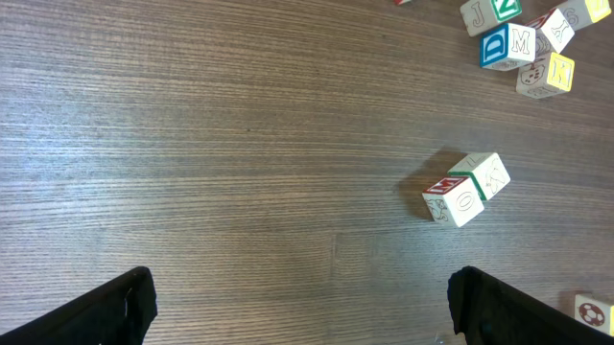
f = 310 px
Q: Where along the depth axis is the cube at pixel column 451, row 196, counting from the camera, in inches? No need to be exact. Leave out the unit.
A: 10
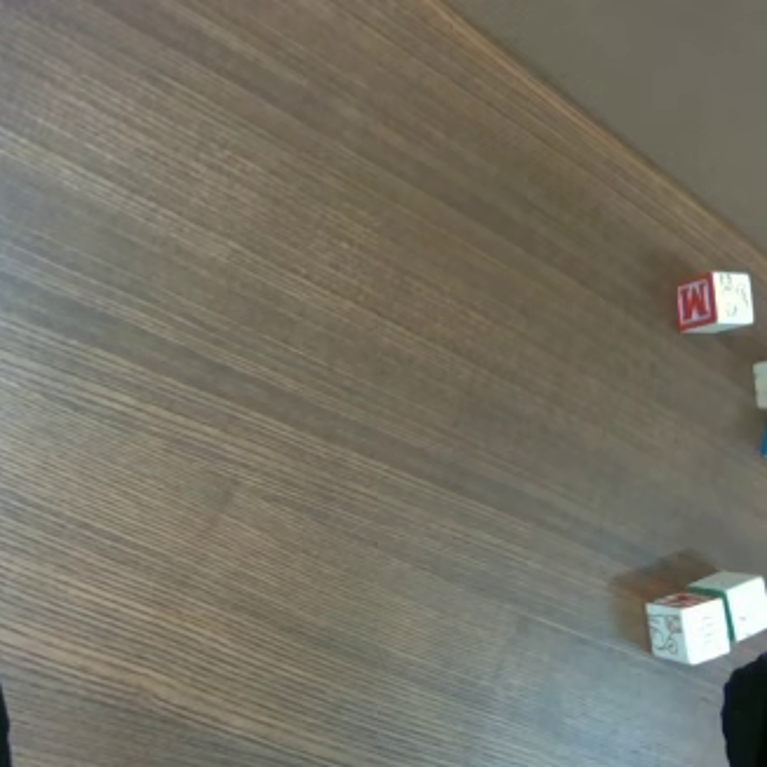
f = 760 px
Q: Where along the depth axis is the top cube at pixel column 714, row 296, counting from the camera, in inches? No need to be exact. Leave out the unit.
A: 17
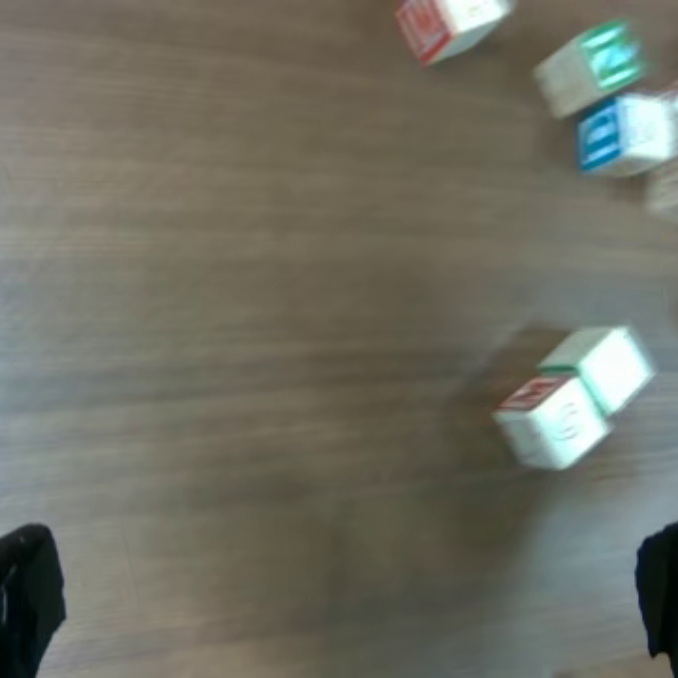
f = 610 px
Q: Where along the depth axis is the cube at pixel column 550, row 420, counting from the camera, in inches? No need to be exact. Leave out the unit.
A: 10
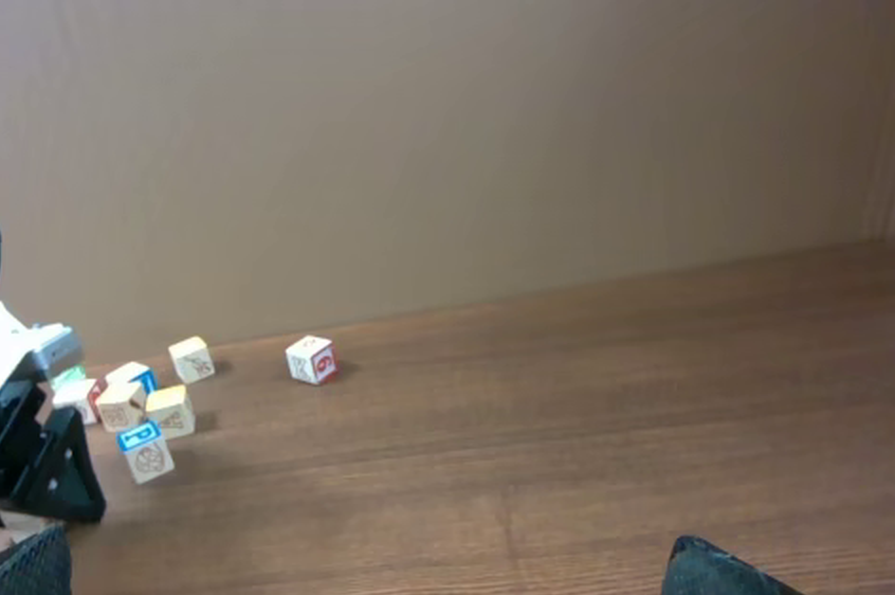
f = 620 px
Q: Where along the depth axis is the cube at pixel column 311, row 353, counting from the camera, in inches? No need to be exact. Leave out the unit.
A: 21
